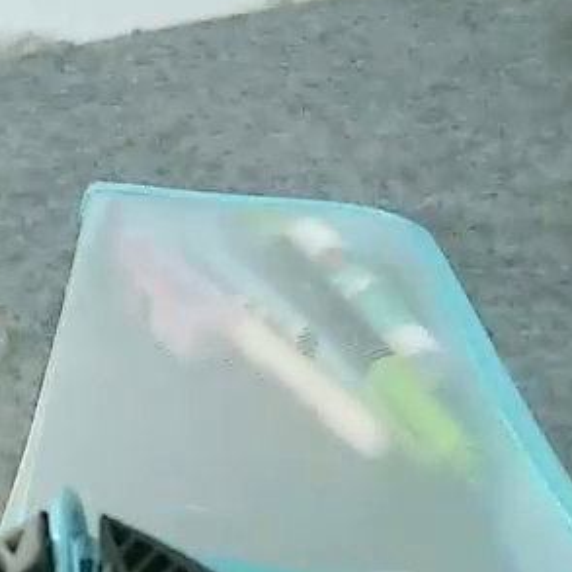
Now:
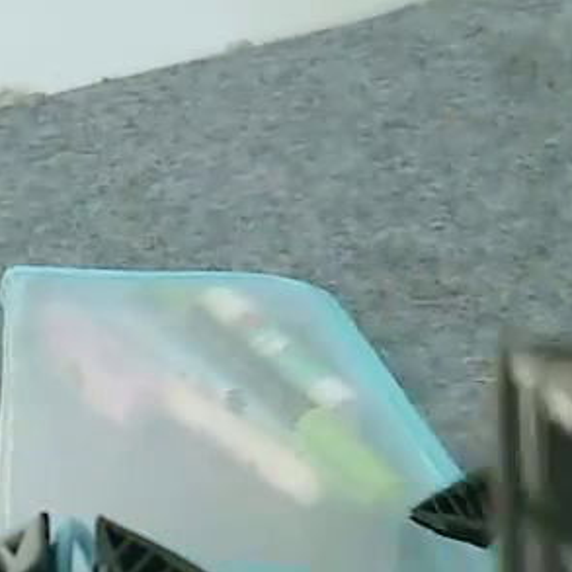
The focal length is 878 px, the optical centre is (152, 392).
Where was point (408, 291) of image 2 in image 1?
[458, 259]
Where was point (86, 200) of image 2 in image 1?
[113, 152]
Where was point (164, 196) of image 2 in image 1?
[197, 151]
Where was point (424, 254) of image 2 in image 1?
[476, 221]
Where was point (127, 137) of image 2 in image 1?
[158, 90]
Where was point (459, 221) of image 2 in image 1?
[514, 188]
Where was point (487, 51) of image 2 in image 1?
[544, 16]
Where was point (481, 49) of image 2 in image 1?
[538, 14]
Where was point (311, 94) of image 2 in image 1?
[356, 53]
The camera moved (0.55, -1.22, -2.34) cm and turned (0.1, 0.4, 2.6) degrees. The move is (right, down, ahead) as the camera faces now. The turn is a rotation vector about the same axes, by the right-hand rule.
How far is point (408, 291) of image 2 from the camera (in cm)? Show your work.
Same point in image 1: (458, 259)
Lens distortion: small
Without the rotation = (458, 259) rotated by (-0.1, -0.4, -2.6) degrees = (445, 247)
Parallax in y = 247 - 291 = -44 px
Pixels from centre = 247 - 392 = -145 px
Depth = (focal length × move down - pixels from centre × move ahead) / parallax = (878 × (-1.22) - (-145) × (-2.34)) / (-44) = (-1071.16 - 339.3) / (-44) = -1410.46 / (-44) = 32.1 cm
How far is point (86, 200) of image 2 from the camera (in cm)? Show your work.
Same point in image 1: (113, 152)
Lens distortion: small
Without the rotation = (113, 152) rotated by (-0.1, -0.4, -2.6) degrees = (96, 156)
Parallax in y = 156 - 200 = -44 px
Pixels from centre = 156 - 392 = -236 px
Depth = (focal length × move down - pixels from centre × move ahead) / parallax = (878 × (-1.22) - (-236) × (-2.34)) / (-44) = (-1071.16 - 552.24) / (-44) = -1623.4 / (-44) = 36.9 cm
